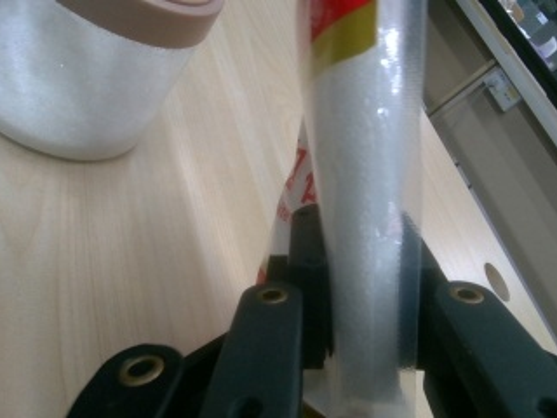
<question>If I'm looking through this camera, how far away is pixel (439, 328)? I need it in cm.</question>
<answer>6.7 centimetres</answer>
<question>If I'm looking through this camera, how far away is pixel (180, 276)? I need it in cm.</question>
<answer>18.6 centimetres</answer>
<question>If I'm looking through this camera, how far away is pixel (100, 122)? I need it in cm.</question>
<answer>16.8 centimetres</answer>
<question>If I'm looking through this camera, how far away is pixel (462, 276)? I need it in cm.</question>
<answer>37.9 centimetres</answer>
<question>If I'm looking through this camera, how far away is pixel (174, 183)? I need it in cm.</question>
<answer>21.2 centimetres</answer>
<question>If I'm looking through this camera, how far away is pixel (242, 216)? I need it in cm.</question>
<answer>23.1 centimetres</answer>
